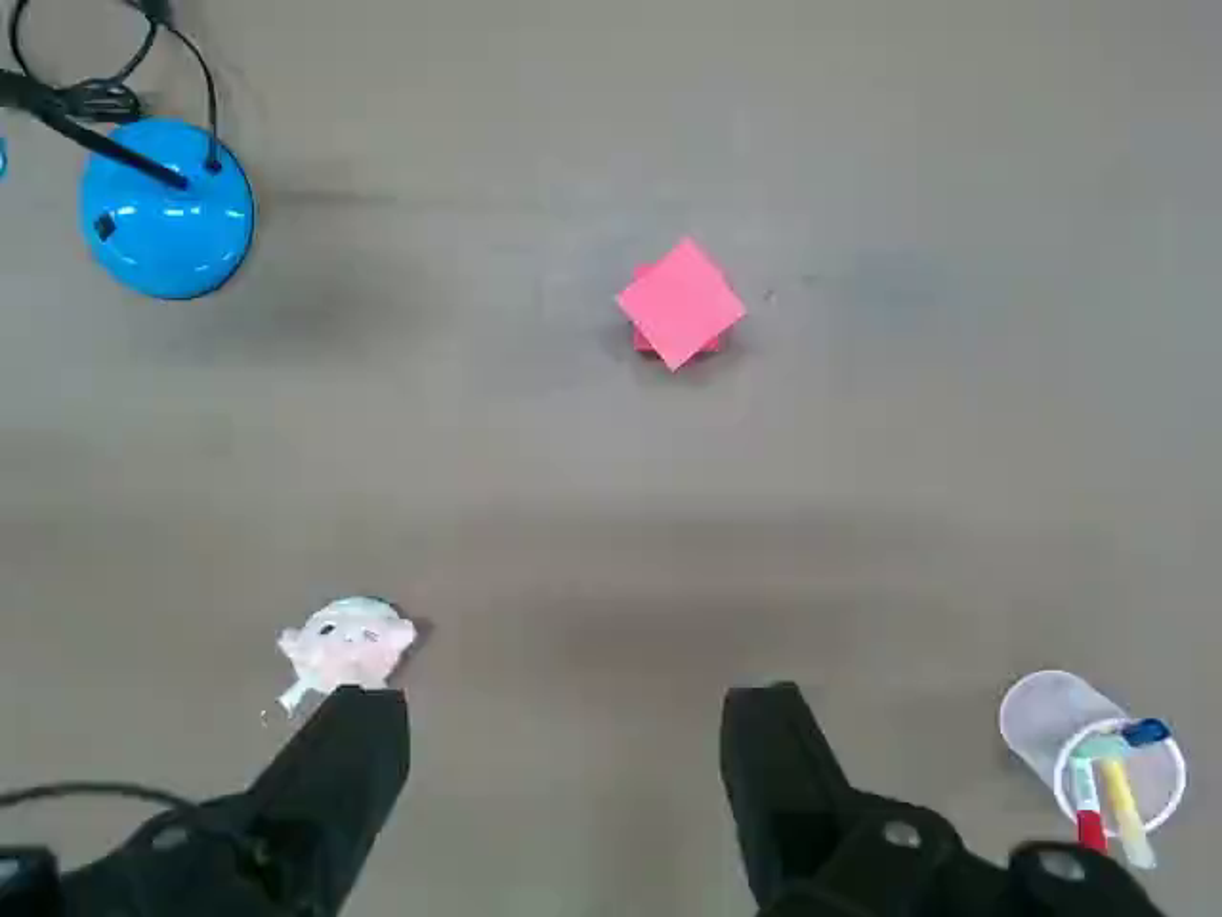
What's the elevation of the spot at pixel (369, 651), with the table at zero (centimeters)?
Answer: Approximately 4.7 cm
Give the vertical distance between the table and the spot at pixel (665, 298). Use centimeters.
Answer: Approximately 12.2 cm
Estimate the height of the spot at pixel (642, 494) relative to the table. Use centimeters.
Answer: Approximately 0.0 cm
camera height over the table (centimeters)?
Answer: Approximately 60.1 cm
